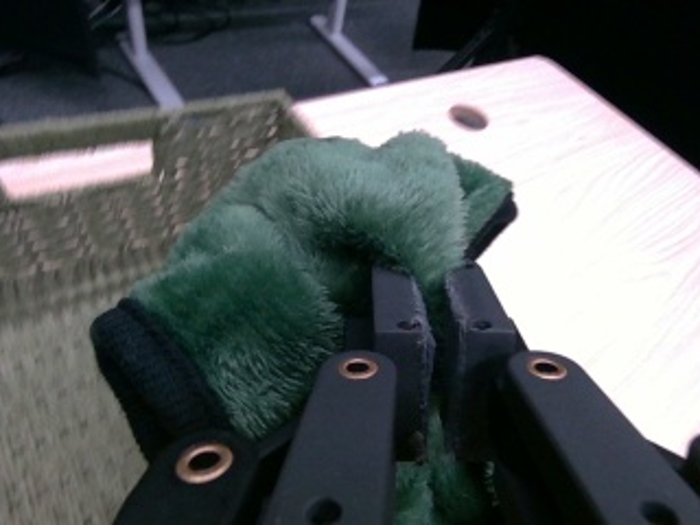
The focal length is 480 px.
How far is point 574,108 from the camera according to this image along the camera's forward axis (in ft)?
2.07

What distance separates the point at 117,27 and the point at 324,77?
73.4 cm

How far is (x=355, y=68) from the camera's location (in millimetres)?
1853

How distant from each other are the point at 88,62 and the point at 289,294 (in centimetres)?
158.0

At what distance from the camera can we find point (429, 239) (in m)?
0.10

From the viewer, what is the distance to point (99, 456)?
0.903 feet

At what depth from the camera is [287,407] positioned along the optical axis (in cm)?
9.4

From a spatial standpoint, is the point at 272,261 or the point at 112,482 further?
the point at 112,482

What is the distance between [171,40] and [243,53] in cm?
25.6

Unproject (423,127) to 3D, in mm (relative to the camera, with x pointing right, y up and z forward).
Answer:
(84, 153, 538)

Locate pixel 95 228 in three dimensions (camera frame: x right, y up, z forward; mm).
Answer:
(-172, 23, 332)

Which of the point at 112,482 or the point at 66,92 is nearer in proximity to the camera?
the point at 112,482

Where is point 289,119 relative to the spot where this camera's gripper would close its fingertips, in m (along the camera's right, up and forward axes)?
(-0.057, 0.104, 0.209)

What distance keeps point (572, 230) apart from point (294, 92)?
1420 millimetres

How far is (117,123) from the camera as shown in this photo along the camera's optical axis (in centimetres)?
28.1

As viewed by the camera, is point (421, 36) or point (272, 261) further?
point (421, 36)

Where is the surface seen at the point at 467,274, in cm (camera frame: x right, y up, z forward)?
(2.4, -0.2, 9.6)

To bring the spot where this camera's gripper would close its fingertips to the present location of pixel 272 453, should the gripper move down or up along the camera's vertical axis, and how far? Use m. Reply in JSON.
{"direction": "down", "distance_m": 0.017}

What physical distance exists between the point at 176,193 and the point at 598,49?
135.6 centimetres

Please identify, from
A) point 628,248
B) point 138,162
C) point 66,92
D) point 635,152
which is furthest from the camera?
point 66,92

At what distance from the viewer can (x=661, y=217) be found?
1.706 ft

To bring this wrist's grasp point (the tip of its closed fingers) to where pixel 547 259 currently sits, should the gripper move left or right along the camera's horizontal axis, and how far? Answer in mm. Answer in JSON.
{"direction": "right", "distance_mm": 173}

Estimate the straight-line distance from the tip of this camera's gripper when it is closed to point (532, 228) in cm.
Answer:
39.3

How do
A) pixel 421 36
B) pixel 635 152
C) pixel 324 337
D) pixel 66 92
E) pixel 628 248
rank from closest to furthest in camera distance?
pixel 324 337 → pixel 628 248 → pixel 635 152 → pixel 66 92 → pixel 421 36

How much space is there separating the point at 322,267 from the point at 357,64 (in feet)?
6.25

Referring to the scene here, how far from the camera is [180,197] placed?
0.35m

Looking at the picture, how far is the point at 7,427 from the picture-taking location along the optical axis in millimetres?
277
